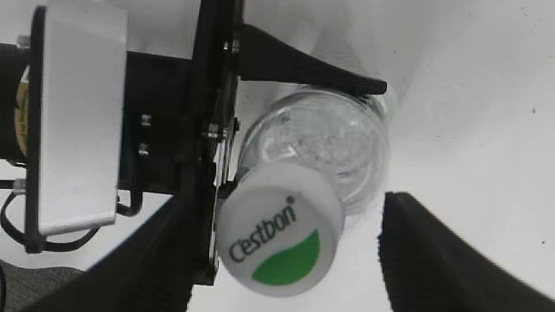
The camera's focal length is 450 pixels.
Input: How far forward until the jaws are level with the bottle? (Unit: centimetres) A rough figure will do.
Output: 5 centimetres
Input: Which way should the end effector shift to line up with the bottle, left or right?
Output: right
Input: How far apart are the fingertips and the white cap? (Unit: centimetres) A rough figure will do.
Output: 1 centimetre
